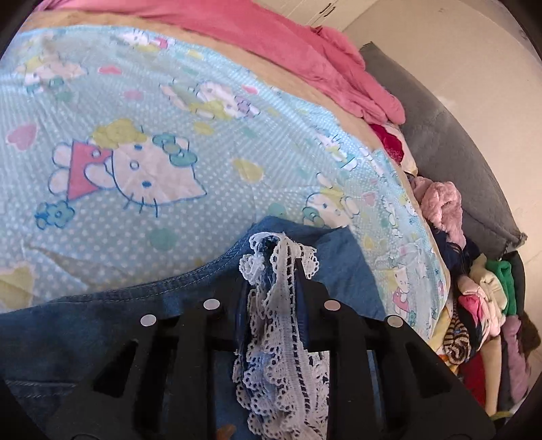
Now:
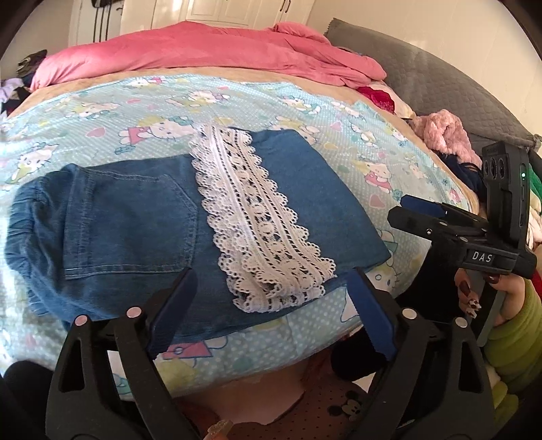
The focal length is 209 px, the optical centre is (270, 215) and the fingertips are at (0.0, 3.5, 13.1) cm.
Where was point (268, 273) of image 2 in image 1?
out of view
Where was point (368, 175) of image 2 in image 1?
[395, 293]
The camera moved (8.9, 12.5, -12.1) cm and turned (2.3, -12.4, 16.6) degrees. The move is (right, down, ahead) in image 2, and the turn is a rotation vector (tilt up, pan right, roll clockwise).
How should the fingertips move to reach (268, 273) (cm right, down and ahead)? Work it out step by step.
Same point in image 1: out of view, so can't triangulate
Depth ≈ 14.1 cm
Right of the camera = (x − centre x) × depth / focal length = (268 − 270) × 14.1 / 209 = -0.1 cm
Down from the camera = (y − centre y) × depth / focal length = (273 − 215) × 14.1 / 209 = 3.9 cm
Offset = (right, down, depth) − fingertips = (-0.1, 3.9, 14.1) − (0.0, 3.5, 13.1) = (-0.1, 0.4, 1.0) cm
Is that point where the fingertips would close? maybe
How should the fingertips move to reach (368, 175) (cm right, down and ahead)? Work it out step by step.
Same point in image 1: (395, 293)
Lens distortion: too large to triangulate
Depth ≈ 31.8 cm
Right of the camera ≈ 16.3 cm
Down from the camera ≈ -6.8 cm
Offset = (right, down, depth) − fingertips = (16.3, -6.8, 31.8) − (0.0, 3.5, 13.1) = (16.3, -10.3, 18.7) cm
Is that point where the fingertips would close? no
